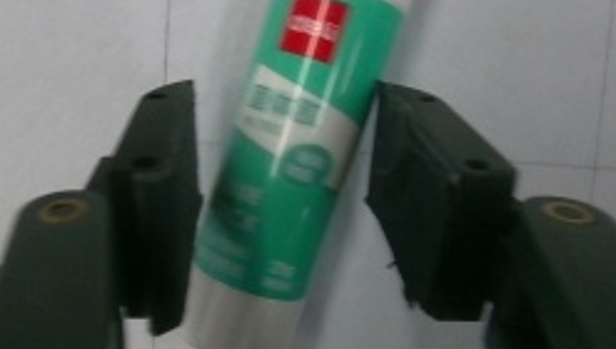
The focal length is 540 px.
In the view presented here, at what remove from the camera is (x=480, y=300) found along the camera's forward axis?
0.269 feet

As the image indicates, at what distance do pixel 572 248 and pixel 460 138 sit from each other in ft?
0.07

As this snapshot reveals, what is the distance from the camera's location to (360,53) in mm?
96

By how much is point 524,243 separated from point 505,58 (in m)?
0.06

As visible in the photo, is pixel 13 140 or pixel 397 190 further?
pixel 13 140

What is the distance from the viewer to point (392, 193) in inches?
3.67

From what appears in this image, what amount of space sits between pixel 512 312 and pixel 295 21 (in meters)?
0.06

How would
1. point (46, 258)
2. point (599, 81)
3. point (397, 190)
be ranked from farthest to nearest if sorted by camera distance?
point (599, 81)
point (397, 190)
point (46, 258)

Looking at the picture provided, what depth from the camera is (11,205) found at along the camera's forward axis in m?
0.12

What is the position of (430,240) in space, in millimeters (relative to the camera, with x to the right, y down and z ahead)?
(17, 10, 80)

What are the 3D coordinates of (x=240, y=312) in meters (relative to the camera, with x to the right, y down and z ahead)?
(-0.013, 0.026, 0.099)

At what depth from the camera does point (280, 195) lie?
0.318 feet

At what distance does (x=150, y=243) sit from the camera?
7.3 cm

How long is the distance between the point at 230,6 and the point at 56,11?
40 millimetres

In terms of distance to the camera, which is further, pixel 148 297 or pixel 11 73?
pixel 11 73

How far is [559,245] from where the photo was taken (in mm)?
70

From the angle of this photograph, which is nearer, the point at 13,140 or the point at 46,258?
the point at 46,258

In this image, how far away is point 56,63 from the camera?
0.12 meters

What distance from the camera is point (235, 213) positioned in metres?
0.10

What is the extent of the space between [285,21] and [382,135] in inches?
1.03

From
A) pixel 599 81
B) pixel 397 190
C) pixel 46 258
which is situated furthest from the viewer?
pixel 599 81

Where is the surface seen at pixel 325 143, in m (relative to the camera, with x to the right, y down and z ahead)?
(0.003, -0.006, 0.097)

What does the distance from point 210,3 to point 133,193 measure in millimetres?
60
